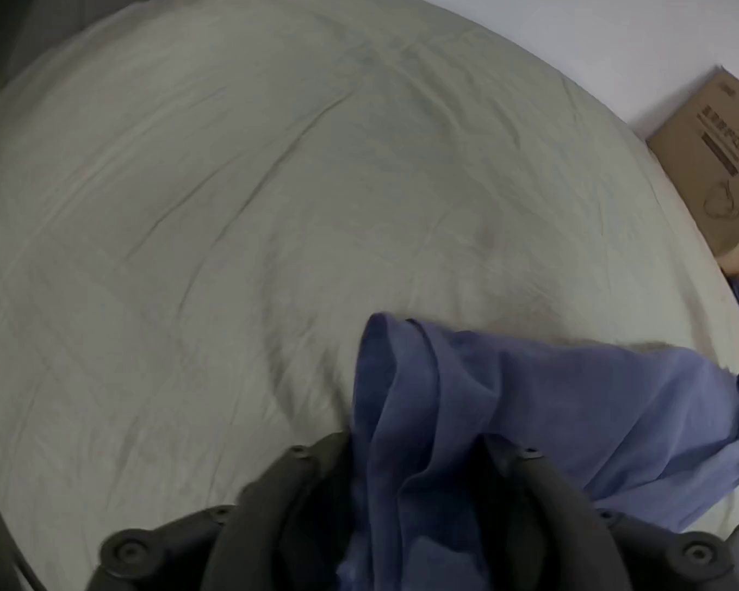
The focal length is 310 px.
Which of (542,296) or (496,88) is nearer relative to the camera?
(542,296)

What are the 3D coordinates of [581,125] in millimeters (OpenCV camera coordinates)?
(357, -308, 398)

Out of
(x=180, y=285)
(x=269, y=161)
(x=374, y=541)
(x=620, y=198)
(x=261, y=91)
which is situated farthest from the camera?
(x=620, y=198)

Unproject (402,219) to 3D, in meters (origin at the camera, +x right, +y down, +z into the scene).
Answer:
(0.017, -0.042, 0.165)

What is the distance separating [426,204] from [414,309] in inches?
2.81

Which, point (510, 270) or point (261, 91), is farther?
point (261, 91)

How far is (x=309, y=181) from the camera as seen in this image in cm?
16.1

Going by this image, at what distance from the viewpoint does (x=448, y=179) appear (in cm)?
19.5

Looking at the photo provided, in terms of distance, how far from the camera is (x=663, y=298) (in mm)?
227

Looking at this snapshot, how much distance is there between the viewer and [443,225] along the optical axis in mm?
172

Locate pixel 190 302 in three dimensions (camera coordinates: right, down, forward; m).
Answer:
(-0.074, 0.002, 0.115)

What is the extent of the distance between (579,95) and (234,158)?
0.872 m

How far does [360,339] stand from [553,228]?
0.181 metres

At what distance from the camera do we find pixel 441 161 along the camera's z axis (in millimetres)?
203

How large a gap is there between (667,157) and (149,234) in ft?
4.348

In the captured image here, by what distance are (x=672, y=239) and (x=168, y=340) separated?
0.616m

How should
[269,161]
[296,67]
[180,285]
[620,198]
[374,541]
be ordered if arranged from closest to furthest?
[374,541], [180,285], [269,161], [296,67], [620,198]

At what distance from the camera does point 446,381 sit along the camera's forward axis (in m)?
0.111

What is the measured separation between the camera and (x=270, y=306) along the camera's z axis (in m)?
0.124

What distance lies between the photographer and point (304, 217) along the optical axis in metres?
0.149

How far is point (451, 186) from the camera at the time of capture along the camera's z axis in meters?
0.192

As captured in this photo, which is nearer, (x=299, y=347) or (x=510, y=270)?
(x=299, y=347)

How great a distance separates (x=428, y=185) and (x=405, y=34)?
1.157 feet
